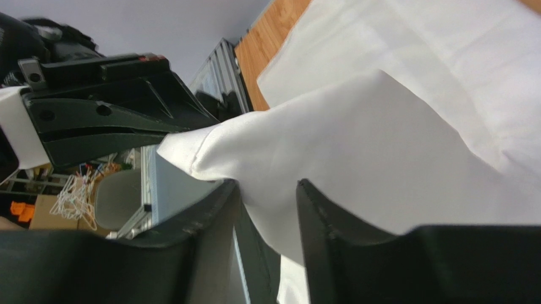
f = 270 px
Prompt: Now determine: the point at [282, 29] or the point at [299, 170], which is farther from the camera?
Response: point at [282, 29]

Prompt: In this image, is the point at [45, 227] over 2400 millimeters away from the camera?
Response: yes

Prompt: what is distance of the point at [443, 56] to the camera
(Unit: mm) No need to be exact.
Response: 353

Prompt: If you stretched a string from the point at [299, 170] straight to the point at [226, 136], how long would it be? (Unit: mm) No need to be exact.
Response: 45

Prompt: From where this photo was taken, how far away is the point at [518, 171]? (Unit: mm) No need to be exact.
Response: 276

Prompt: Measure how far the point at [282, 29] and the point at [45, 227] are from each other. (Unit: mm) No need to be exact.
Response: 3795

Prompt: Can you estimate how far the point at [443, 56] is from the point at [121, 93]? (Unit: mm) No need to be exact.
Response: 380

